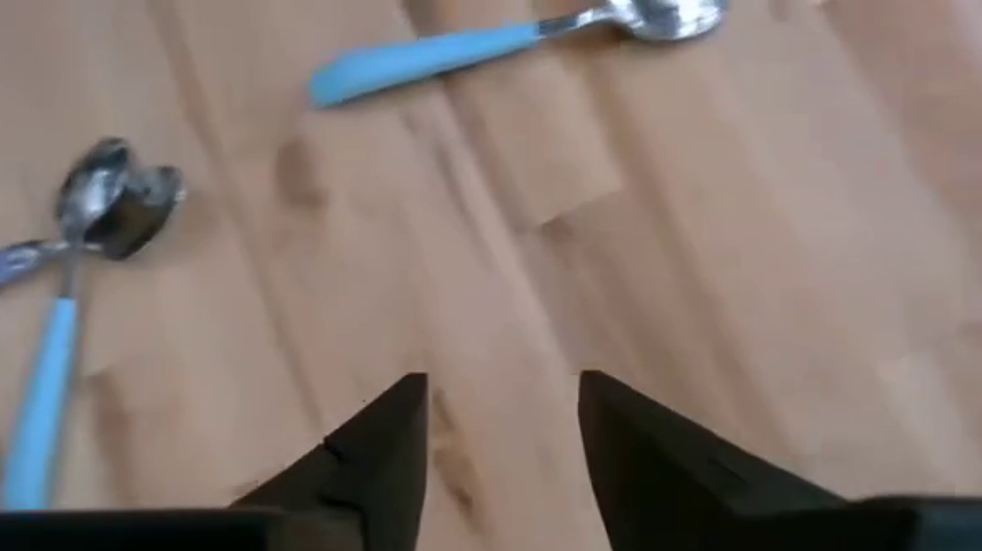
Input: Which edge of the image, right or left, is the light-blue handle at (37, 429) closer to than the gripper is? Return JSON.
Output: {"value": "left"}
Input: I want to add a text label beside the light-blue handle on its side facing the gripper. Should it go to the left or right of the light-blue handle? Return JSON.
Output: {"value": "right"}
